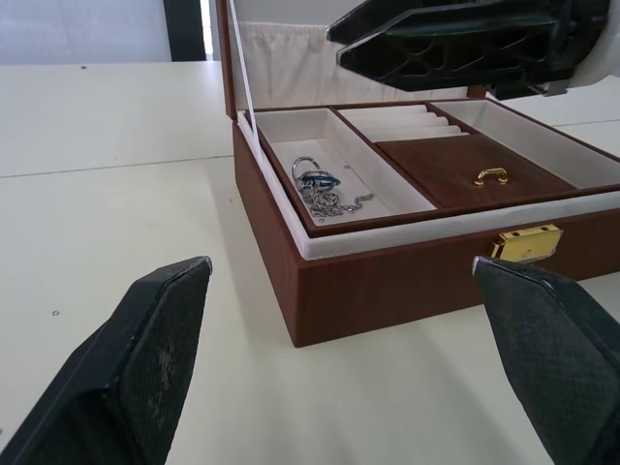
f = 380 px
[request] Point to any tray, then give the depth in mm.
[reply] x=465, y=168, 206 millimeters
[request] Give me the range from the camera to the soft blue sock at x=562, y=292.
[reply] not in view
[request] Calculate the distance from the surface at x=242, y=131 to the surface at x=111, y=328.
[reply] 208 millimeters
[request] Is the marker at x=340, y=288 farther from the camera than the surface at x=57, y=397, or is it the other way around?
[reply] no marker in this image
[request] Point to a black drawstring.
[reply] not in the image
[request] Range to the surface at x=563, y=82?
[reply] 172 millimeters
